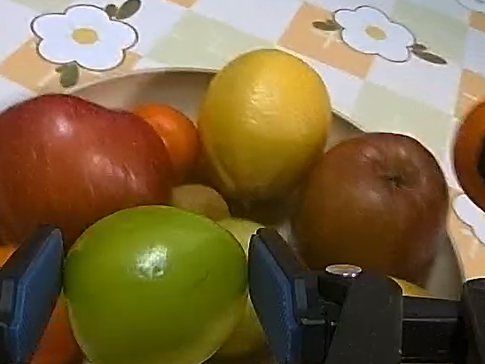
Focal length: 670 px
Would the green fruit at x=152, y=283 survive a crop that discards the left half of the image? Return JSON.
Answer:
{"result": "no"}
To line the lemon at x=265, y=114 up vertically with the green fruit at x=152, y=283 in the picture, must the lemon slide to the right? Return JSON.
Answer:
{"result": "no"}
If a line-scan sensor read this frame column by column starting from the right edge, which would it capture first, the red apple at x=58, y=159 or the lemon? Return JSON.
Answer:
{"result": "the lemon"}
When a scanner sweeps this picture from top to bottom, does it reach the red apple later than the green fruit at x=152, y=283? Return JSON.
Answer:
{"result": "no"}
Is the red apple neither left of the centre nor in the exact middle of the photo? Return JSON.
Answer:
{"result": "no"}
